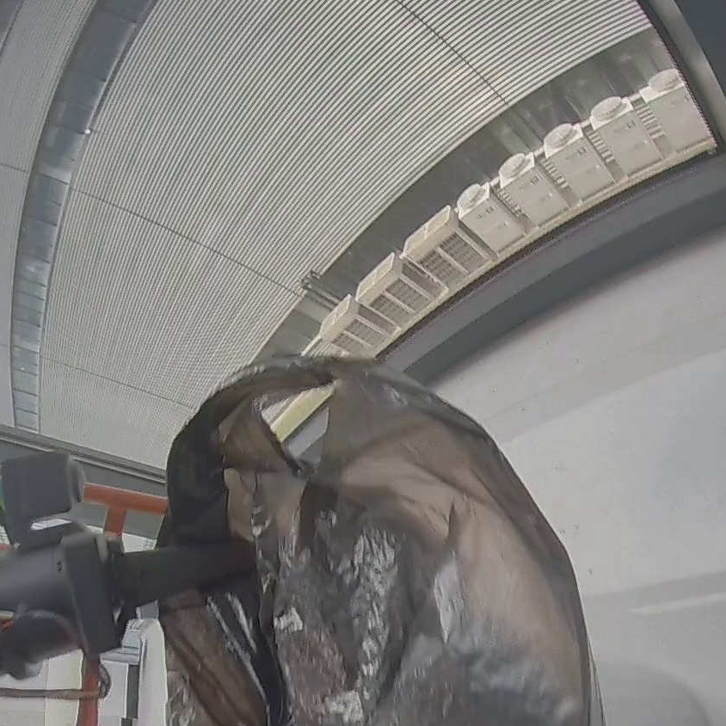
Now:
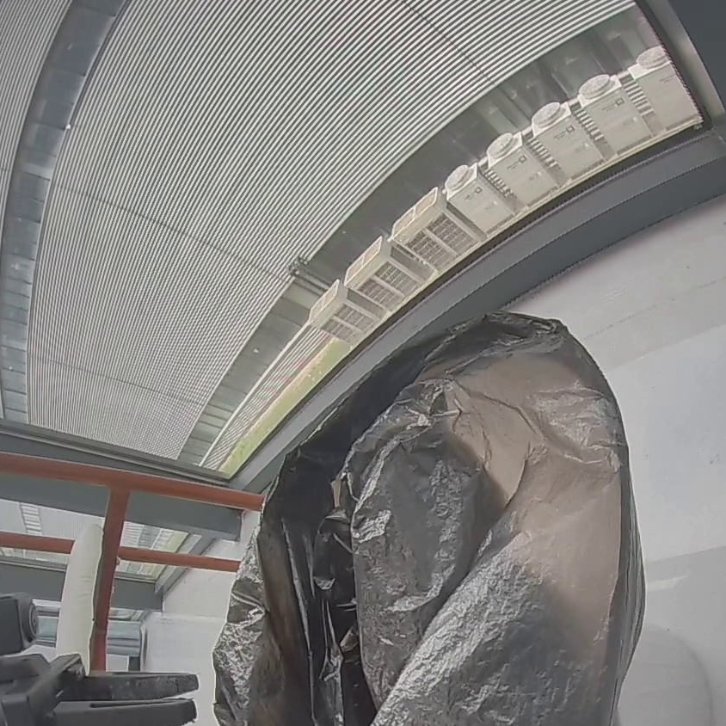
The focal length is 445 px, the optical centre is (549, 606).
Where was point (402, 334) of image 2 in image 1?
[411, 351]
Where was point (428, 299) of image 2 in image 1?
[440, 318]
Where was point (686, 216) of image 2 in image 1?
[696, 238]
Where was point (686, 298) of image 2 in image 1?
[694, 320]
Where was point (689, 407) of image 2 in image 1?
[695, 430]
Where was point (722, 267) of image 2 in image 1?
out of view
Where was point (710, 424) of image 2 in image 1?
[716, 448]
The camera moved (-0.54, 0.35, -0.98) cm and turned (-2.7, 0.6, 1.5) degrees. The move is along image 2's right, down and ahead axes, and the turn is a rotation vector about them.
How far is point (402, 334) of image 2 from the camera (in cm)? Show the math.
In image 1: (411, 351)
Lens distortion: too large to triangulate
Depth: about 63.3 cm
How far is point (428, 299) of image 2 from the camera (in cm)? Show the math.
In image 1: (440, 318)
Lens distortion: too large to triangulate
Depth: about 61.9 cm
